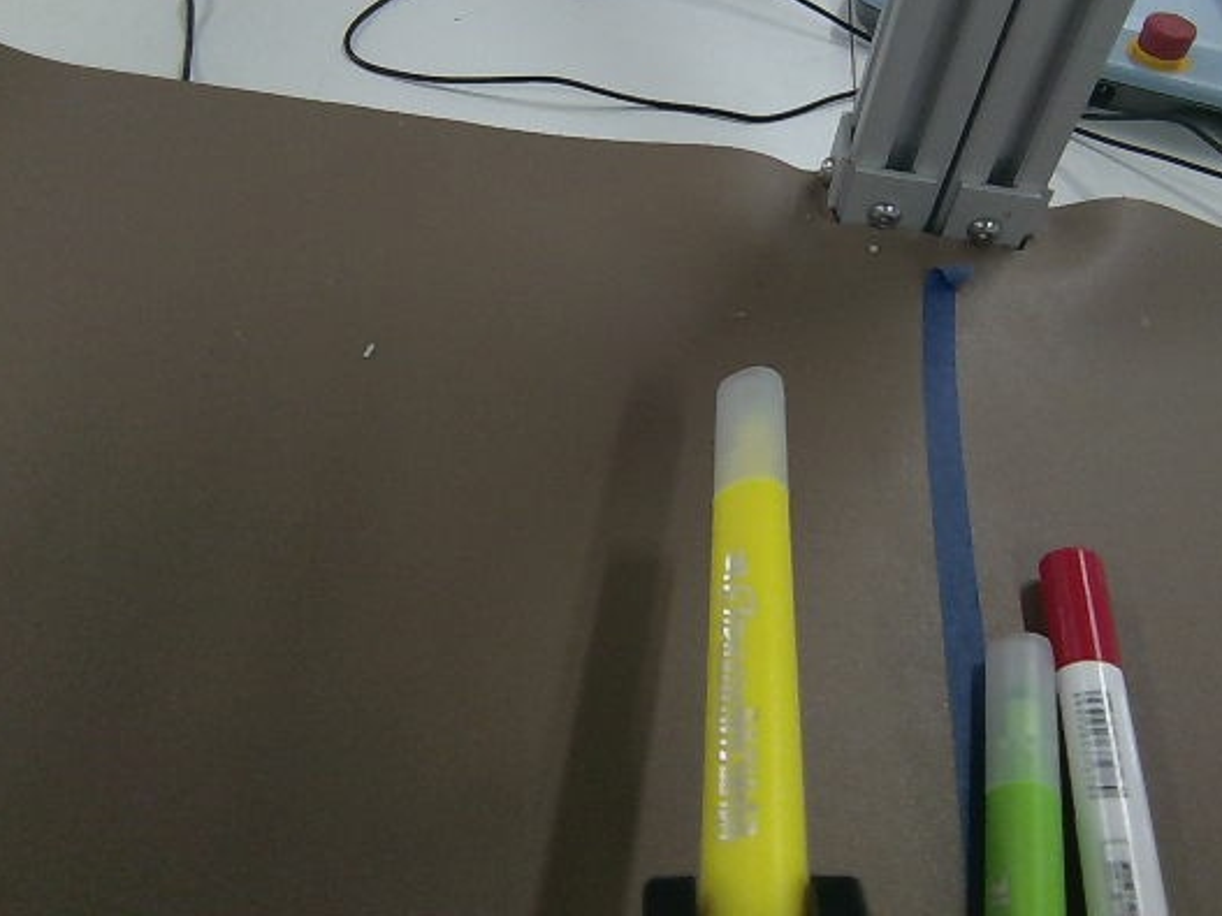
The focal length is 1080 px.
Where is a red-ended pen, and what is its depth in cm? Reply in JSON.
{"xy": [1111, 817], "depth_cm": 22.2}
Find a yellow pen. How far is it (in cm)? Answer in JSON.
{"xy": [752, 875], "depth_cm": 15.3}
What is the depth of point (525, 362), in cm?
30.1
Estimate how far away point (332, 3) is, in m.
0.612
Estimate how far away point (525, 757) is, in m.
0.226
